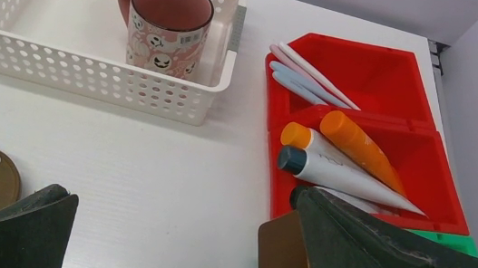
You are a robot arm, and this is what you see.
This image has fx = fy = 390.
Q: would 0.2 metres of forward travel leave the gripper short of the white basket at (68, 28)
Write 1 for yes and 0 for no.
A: 1
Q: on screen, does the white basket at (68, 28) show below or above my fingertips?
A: Above
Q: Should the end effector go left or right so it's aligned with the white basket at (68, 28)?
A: Left
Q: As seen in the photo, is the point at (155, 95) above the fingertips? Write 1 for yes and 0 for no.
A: 1
